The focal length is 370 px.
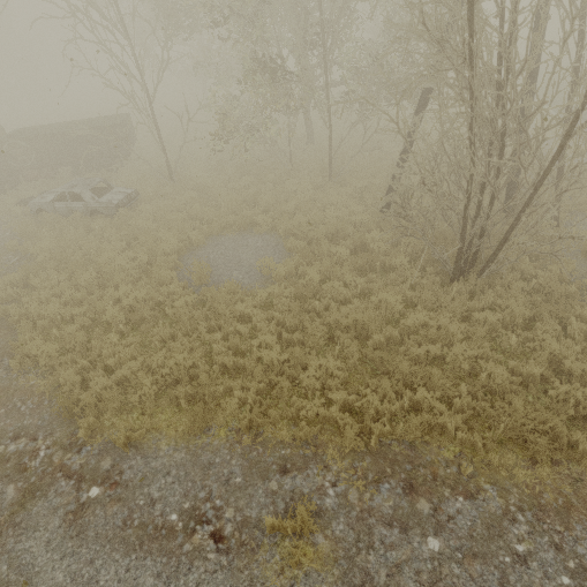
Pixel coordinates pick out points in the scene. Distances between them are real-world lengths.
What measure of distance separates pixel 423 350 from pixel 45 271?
11.3 meters

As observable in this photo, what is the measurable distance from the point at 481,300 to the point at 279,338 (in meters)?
4.62

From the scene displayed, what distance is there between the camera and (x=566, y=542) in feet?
16.9

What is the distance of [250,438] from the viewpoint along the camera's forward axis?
20.9ft

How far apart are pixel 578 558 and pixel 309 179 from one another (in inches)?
528

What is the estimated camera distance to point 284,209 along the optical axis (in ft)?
41.3

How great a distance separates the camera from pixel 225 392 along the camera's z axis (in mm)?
7206

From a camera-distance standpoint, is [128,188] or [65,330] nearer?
[65,330]

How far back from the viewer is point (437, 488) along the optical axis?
5.72m

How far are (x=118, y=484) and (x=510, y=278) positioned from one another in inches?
360

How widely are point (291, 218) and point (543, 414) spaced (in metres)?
8.35

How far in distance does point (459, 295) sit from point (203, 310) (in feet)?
19.7

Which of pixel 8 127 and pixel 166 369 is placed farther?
pixel 8 127

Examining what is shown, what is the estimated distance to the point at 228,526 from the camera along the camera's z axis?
5397 mm

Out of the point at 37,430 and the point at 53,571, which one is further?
the point at 37,430

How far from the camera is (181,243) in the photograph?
442 inches

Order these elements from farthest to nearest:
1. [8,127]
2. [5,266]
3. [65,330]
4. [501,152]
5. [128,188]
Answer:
1. [8,127]
2. [128,188]
3. [5,266]
4. [65,330]
5. [501,152]

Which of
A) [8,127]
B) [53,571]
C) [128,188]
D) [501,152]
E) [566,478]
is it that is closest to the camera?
[53,571]

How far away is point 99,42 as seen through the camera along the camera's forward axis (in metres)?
12.5

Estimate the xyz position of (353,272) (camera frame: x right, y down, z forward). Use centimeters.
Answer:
(149, -55, 946)

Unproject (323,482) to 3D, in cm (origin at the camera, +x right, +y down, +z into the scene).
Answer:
(43, 284, 583)

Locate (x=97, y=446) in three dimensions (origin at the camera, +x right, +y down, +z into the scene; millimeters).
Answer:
(-3460, 2678, 6428)

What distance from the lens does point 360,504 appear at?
5576 mm
